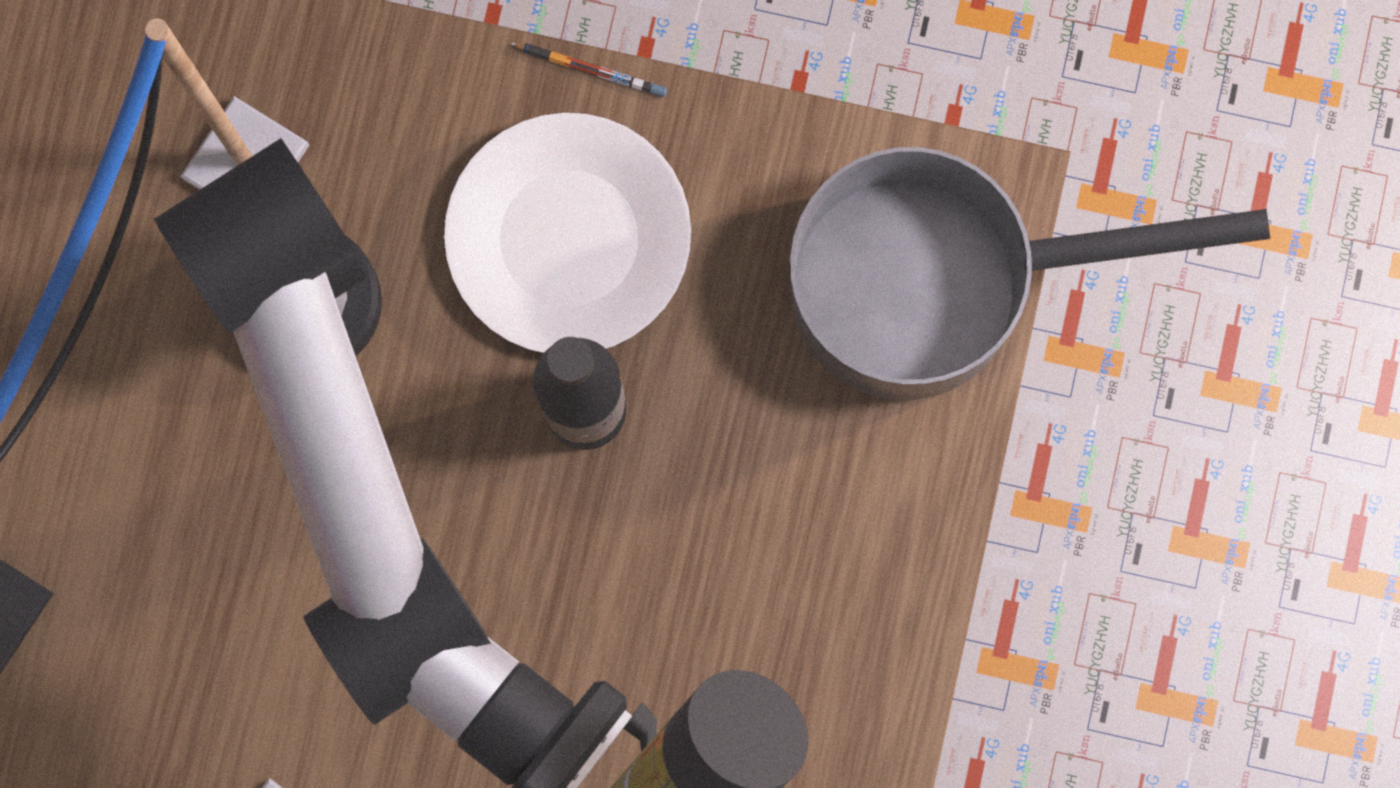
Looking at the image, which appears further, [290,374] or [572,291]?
[572,291]

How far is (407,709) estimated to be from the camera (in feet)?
7.500

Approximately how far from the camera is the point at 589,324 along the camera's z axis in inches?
91.13

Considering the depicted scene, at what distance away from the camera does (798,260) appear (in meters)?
2.322

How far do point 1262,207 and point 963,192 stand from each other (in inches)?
39.58

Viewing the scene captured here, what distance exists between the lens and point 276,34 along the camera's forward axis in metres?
2.361

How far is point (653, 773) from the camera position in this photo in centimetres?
186.9

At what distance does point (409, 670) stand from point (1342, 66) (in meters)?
1.655

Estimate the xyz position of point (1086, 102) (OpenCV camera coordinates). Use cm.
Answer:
(39.7, -29.9, 326.1)

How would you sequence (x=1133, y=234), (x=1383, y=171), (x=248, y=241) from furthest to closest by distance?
(x=1383, y=171), (x=1133, y=234), (x=248, y=241)

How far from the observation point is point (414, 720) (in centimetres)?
228.5

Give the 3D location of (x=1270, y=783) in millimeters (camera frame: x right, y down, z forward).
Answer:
(567, 387, 3157)

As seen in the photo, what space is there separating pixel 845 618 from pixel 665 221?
318mm

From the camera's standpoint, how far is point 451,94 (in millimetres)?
2353

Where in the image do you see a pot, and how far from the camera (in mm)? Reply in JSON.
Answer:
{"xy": [940, 268], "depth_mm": 2327}

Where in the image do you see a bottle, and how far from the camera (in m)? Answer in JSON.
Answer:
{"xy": [580, 393], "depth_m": 2.138}

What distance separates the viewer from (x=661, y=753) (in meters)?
1.860

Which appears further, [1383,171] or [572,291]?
[1383,171]

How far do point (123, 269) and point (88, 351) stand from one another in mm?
66
